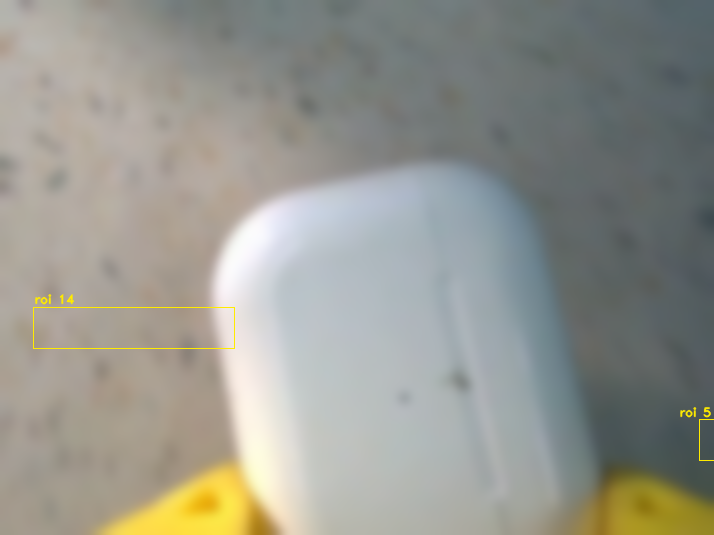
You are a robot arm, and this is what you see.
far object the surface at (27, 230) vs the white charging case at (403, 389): the surface at (27, 230)
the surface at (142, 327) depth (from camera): 11.8 centimeters
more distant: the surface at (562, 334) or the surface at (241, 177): the surface at (241, 177)
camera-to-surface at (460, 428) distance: 8.0 centimeters
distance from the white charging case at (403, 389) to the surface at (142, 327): 5.5 centimeters
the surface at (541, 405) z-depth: 8.0 centimeters
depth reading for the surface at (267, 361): 8.4 centimeters
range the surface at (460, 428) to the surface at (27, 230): 8.4 centimeters
